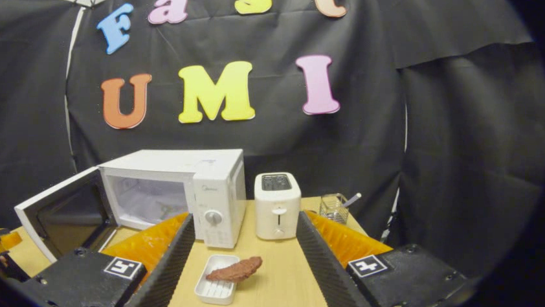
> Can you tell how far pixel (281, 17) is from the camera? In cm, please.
approximately 84.3 centimetres
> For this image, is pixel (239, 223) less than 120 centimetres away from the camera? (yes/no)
yes
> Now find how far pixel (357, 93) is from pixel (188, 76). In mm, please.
approximately 822 millimetres
